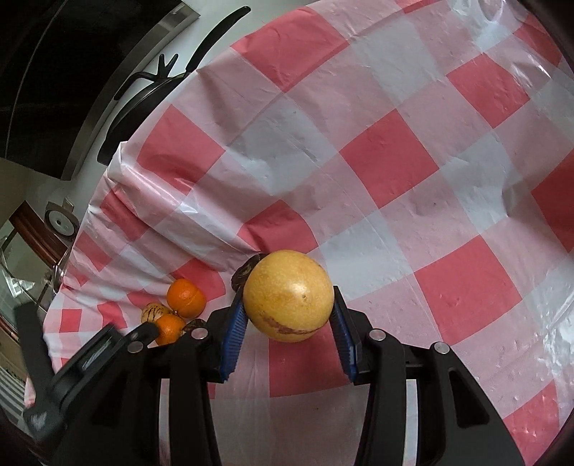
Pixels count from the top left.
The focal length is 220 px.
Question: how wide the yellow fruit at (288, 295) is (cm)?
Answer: 4.4 centimetres

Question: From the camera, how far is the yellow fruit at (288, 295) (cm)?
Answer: 9.5 centimetres

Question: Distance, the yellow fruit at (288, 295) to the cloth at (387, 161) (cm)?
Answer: 11.7 centimetres

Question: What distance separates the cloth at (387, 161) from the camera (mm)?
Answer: 141 millimetres

